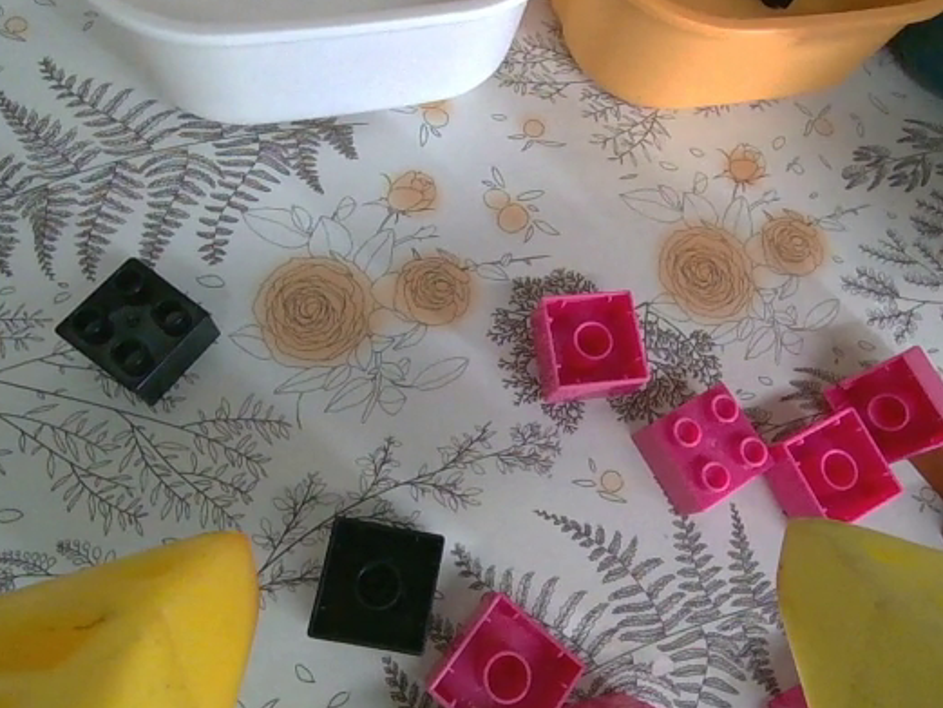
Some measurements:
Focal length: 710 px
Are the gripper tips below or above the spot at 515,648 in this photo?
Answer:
The gripper tips appear above the spot at 515,648 in the photo.
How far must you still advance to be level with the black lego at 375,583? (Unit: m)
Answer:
Close to 0.07 metres.
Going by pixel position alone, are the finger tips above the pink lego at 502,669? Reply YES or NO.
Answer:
YES.
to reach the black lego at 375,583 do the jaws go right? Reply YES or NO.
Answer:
NO
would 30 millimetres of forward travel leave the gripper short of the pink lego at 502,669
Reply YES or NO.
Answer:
YES
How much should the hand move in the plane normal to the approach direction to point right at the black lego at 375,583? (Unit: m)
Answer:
You'd move 0.04 metres to the left and 0.08 metres down.
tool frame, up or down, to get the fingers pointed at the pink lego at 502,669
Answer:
For pointing at the pink lego at 502,669, the required vertical shift in the gripper's frame is down.
